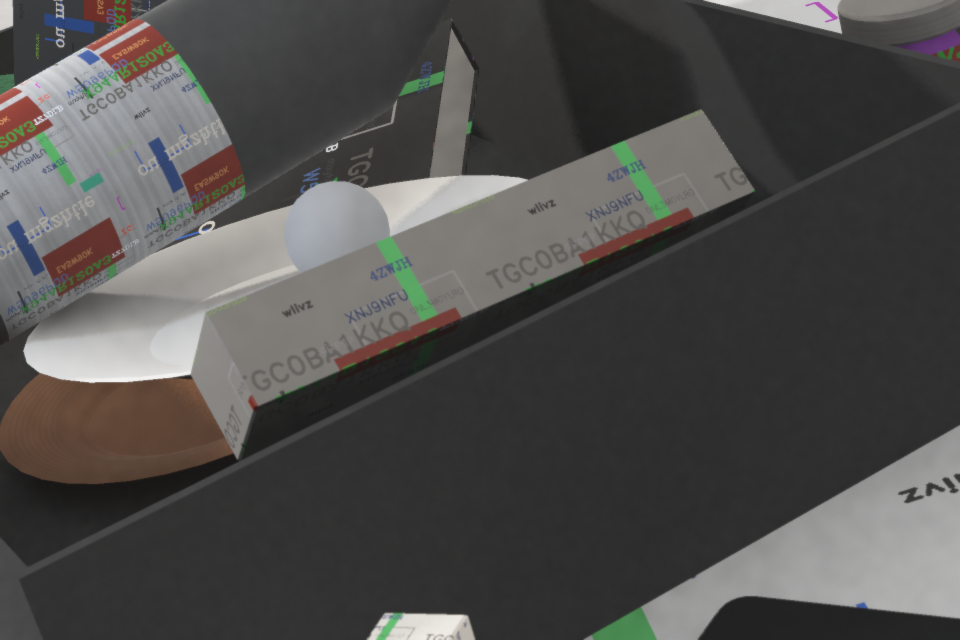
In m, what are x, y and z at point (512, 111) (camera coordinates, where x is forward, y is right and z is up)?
(1.170, 0.017, 0.111)

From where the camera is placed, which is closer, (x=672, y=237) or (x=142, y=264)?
(x=672, y=237)

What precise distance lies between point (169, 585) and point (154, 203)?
253mm

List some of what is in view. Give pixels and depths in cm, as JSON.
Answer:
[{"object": "box", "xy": [455, 281], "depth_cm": 74.5}]

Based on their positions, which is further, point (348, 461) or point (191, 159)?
point (191, 159)

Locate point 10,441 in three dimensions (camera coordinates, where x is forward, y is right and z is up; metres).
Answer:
(0.987, -0.210, -0.054)

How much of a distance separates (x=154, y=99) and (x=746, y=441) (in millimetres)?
282

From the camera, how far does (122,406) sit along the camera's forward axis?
1015 mm

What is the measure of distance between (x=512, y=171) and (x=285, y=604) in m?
0.499

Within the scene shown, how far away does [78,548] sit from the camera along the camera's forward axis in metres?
0.660

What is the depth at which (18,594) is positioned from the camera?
666 millimetres

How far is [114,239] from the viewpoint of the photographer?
89.0cm

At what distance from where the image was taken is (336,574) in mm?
708

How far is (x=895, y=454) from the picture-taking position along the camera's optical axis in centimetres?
81.6

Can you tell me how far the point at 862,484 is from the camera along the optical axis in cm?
80.9

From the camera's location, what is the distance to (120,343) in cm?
88.8

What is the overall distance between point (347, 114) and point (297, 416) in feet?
0.739

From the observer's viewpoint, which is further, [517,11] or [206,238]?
[517,11]
